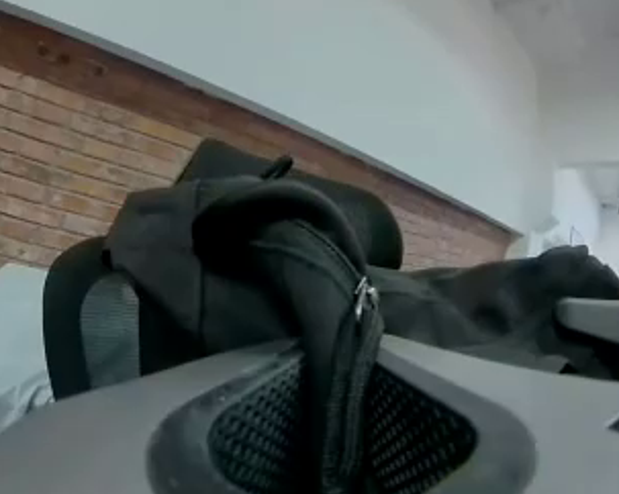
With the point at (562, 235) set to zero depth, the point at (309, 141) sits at -1.393 metres.
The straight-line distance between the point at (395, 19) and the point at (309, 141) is 0.721 metres.
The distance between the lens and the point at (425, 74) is 1.289 metres.
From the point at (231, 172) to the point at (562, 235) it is 3.401 metres.
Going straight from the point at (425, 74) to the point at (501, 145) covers 0.943 metres.
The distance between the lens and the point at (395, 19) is 1.118 metres.
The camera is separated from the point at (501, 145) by 1.826 metres.
